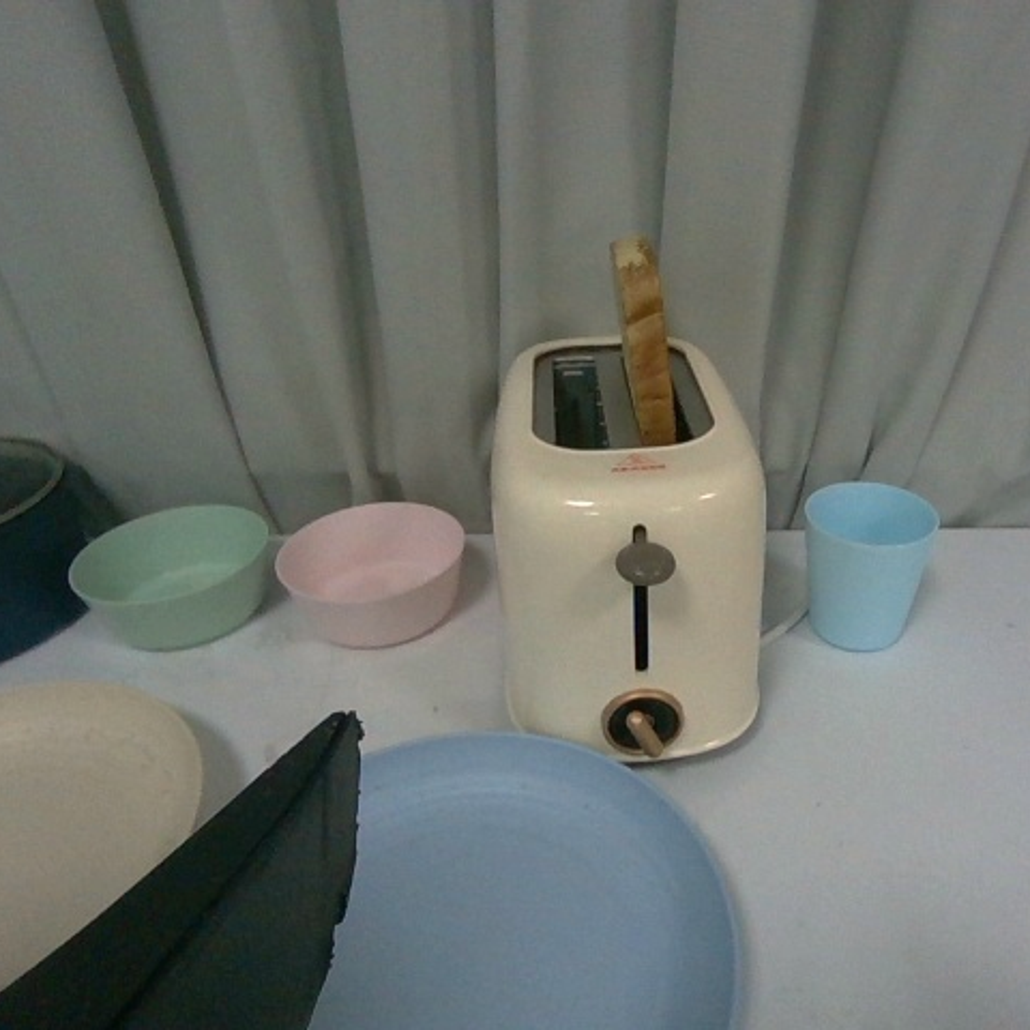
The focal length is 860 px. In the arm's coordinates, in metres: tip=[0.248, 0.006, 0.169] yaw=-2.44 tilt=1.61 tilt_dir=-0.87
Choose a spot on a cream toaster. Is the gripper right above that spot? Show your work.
Cream toaster: pixel (627, 541)
Where the gripper would land: below the image
Offset right in the image ≈ -0.002 m
Offset up in the image ≈ 0.245 m
Image right, in the arm's axes = (cos(yaw), sin(yaw)) = (cos(-2.44), sin(-2.44)) = (-0.764, -0.645)
Image up, in the arm's axes = (-sin(yaw), cos(yaw)) = (0.645, -0.764)
Move = offset right × image right + offset up × image up = -0.002 × (-0.764, -0.645) + 0.245 × (0.645, -0.764) = (0.160, -0.186) m
New position = tip + move = (0.248, 0.006) + (0.160, -0.186) = (0.408, -0.180) m
Length of the move = √(0.160² + (-0.186)²) = 0.245 m
Lined up (within 0.02 m)? 0.245 ≥ 0.02, so no
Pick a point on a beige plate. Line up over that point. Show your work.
Beige plate: pixel (59, 788)
Where the gripper would land: below the image
Offset right in the image ≈ -0.292 m
Offset up in the image ≈ 0.237 m
Image right, in the arm's axes = (cos(yaw), sin(yaw)) = (cos(-2.44), sin(-2.44)) = (-0.764, -0.645)
Image up, in the arm's axes = (-sin(yaw), cos(yaw)) = (0.645, -0.764)
Move = offset right × image right + offset up × image up = -0.292 × (-0.764, -0.645) + 0.237 × (0.645, -0.764) = (0.376, 0.007) m
New position = tip + move = (0.248, 0.006) + (0.376, 0.007) = (0.624, 0.013) m
Length of the move = √(0.376² + 0.007²) = 0.376 m
Lined up already (within 0.02 m)? 0.376 ≥ 0.02, so no
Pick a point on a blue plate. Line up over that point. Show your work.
Blue plate: pixel (535, 889)
Where the gripper would land: below the image
Offset right in the image ≈ -0.047 m
Offset up in the image ≈ 0.178 m
Image right, in the arm's axes = (cos(yaw), sin(yaw)) = (cos(-2.44), sin(-2.44)) = (-0.764, -0.645)
Image up, in the arm's axes = (-sin(yaw), cos(yaw)) = (0.645, -0.764)
Move = offset right × image right + offset up × image up = -0.047 × (-0.764, -0.645) + 0.178 × (0.645, -0.764) = (0.151, -0.106) m
New position = tip + move = (0.248, 0.006) + (0.151, -0.106) = (0.399, -0.100) m
Length of the move = √(0.151² + (-0.106)²) = 0.184 m
Lined up already (within 0.02 m)? 0.184 ≥ 0.02, so no
